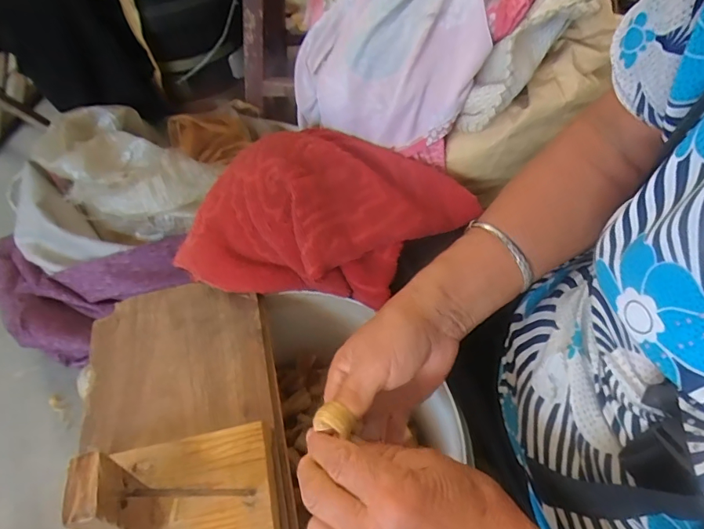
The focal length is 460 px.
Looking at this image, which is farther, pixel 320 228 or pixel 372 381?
pixel 320 228

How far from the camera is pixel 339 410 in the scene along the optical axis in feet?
0.95

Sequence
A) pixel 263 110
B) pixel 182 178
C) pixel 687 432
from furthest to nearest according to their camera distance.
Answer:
pixel 263 110 > pixel 182 178 > pixel 687 432

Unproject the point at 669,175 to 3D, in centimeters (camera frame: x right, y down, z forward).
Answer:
(15.2, -4.3, 22.0)

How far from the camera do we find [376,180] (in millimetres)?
426

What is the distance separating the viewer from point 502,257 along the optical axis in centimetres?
33.1

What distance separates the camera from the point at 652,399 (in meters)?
0.24

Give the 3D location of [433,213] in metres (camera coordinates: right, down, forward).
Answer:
(0.075, -0.048, 0.427)

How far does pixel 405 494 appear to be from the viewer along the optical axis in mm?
239

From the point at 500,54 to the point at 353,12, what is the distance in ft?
0.51

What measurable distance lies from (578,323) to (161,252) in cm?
59.6

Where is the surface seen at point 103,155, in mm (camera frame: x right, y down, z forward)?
(-373, -163, 689)

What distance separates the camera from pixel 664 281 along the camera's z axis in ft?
0.72

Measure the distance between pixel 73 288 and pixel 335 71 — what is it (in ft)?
1.77

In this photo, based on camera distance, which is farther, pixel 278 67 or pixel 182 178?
pixel 278 67

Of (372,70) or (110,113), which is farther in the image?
(110,113)

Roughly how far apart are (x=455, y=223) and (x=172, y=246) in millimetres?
461

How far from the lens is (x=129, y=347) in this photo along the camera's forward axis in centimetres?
41.7

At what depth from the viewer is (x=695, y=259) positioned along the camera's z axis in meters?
0.20

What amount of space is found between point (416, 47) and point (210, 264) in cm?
27.7

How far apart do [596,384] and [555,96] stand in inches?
10.29

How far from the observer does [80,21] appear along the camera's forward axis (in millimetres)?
694

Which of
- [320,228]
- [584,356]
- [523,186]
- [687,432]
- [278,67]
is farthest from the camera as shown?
[278,67]
